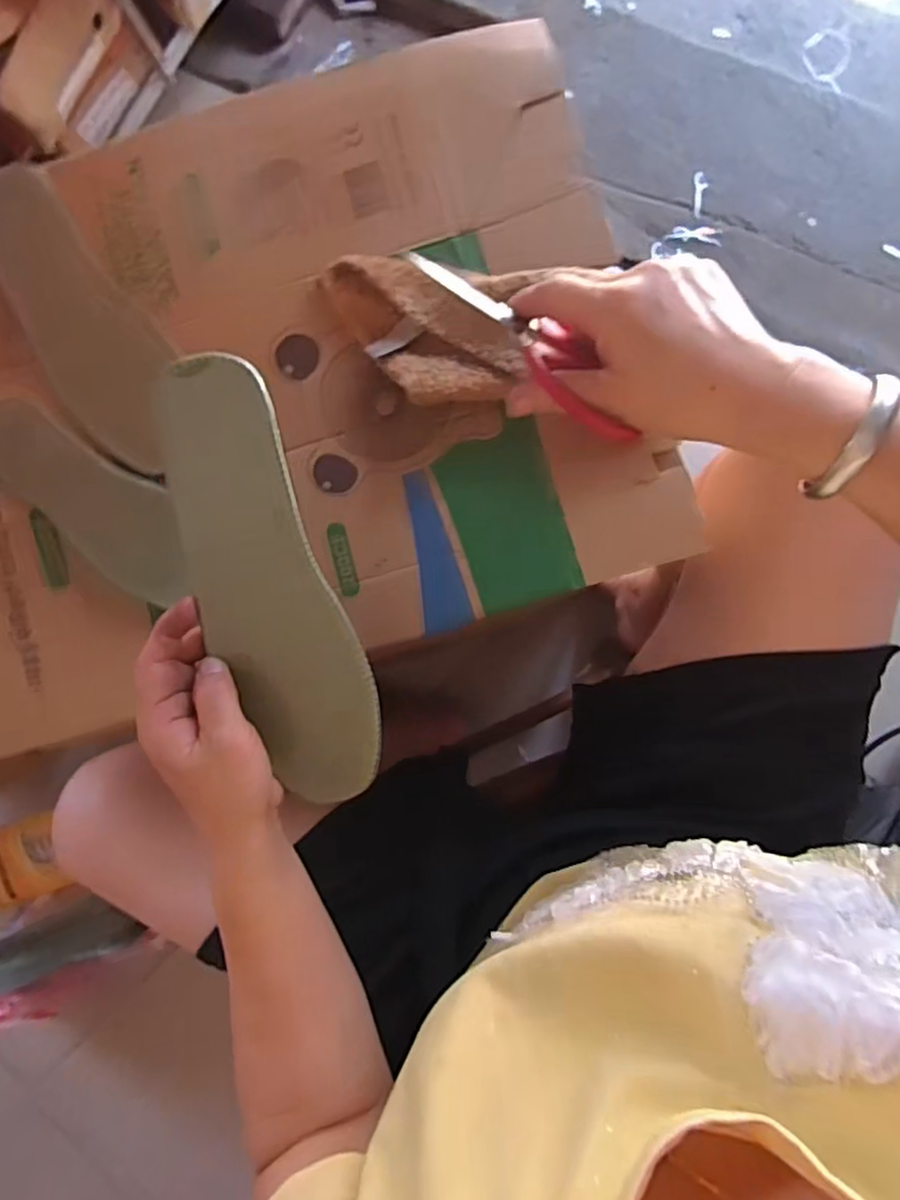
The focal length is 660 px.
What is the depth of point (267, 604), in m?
0.37
